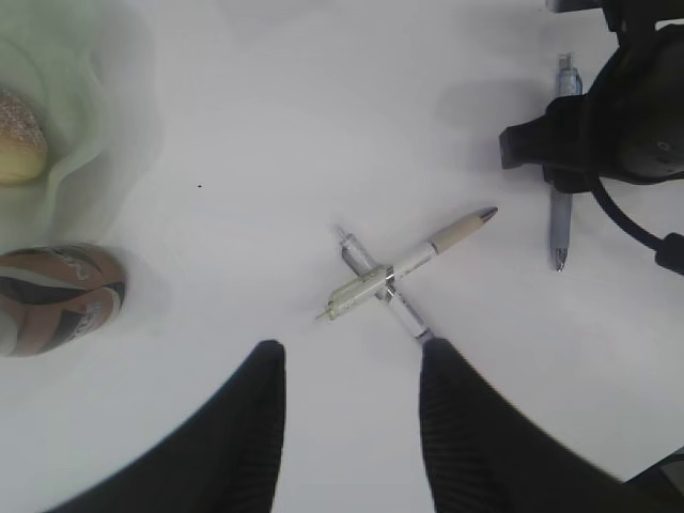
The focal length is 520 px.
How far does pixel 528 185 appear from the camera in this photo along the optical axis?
36.8 cm

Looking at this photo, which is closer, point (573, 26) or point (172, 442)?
point (172, 442)

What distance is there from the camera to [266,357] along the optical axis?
107 millimetres

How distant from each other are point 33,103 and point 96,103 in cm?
6.2

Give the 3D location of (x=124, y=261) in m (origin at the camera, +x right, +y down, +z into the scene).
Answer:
(-0.147, 0.015, 0.357)

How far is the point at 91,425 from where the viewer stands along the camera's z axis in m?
0.358

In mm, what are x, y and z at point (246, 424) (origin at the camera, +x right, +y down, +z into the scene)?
(-15, 29, 83)

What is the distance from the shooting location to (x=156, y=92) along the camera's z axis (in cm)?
35.6

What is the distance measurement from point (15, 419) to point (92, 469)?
62mm

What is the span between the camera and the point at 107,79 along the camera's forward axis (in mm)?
355

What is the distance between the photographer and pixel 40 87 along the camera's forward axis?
350 millimetres

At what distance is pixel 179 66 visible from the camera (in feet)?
1.170

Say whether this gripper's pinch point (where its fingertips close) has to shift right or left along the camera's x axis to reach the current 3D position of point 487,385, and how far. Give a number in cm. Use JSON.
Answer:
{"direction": "right", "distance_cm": 2.4}

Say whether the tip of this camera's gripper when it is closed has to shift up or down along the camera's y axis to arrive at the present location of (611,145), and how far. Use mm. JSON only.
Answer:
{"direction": "up", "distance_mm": 78}

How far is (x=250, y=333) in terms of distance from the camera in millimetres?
361

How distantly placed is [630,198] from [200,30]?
12.51 inches

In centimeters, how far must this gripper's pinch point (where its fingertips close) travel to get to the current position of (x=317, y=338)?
24.6

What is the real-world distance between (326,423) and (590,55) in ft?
1.031

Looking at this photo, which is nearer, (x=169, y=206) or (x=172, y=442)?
(x=172, y=442)

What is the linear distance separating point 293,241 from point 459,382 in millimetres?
271

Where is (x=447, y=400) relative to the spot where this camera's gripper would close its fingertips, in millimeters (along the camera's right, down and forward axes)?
(17, -3, -26)

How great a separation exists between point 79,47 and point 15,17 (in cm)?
5.5

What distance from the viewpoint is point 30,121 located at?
0.325 meters

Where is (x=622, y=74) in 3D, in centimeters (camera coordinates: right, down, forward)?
(13.1, -7.7, 24.9)

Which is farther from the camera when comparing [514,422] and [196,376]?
[196,376]
